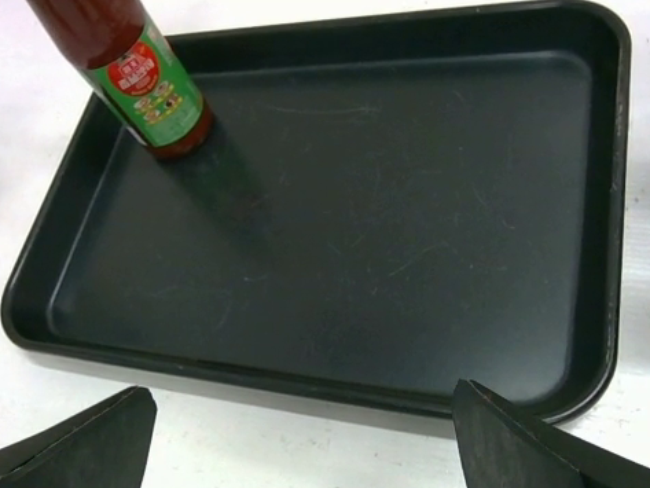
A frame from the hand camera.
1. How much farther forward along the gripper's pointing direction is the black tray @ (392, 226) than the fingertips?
approximately 6.0 in
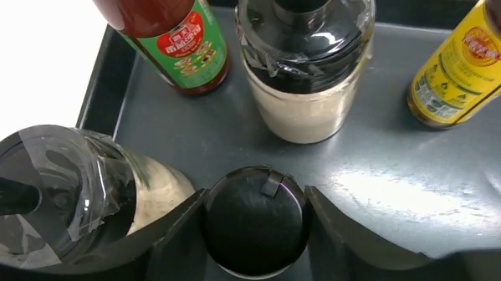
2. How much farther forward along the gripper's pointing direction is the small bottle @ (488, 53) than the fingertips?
approximately 1.6 in
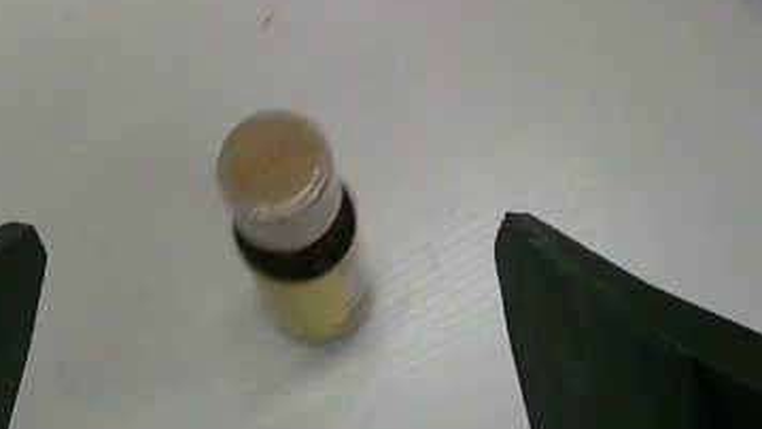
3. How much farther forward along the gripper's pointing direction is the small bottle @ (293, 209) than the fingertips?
approximately 1.2 in
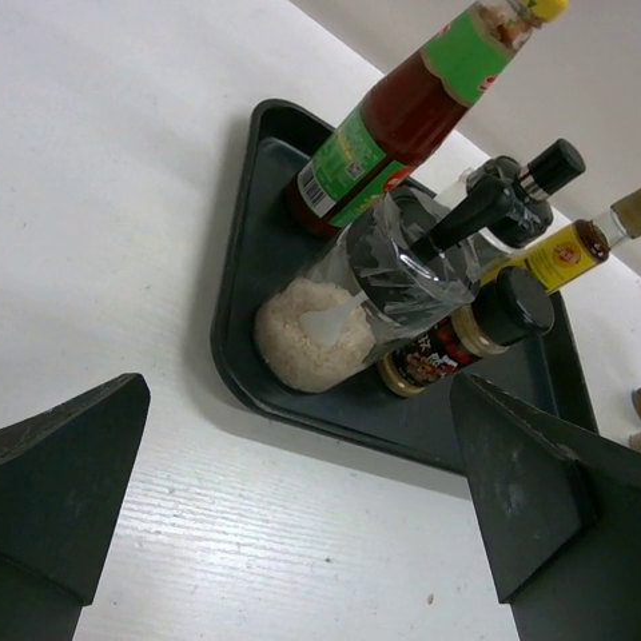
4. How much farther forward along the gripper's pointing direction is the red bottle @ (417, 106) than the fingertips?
approximately 7.4 in
